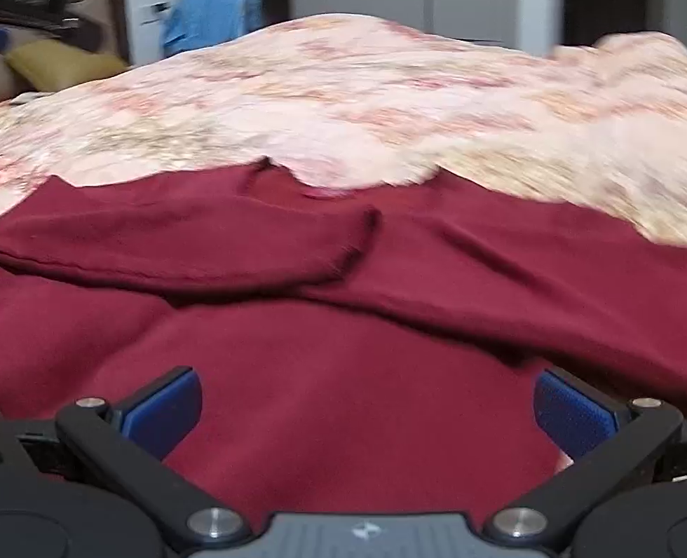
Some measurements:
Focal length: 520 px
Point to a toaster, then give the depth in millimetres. Not found
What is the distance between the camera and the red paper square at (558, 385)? Can't see any red paper square
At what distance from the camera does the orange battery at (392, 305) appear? Not in view
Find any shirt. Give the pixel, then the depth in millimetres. (335, 391), 219 mm
